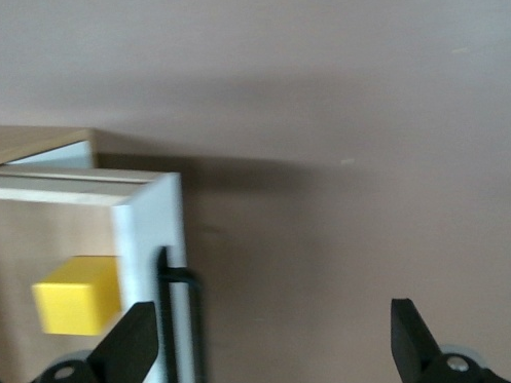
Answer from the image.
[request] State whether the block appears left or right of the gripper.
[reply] left
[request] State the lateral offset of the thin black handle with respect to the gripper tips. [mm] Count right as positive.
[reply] -99
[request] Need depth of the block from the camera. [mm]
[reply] 337
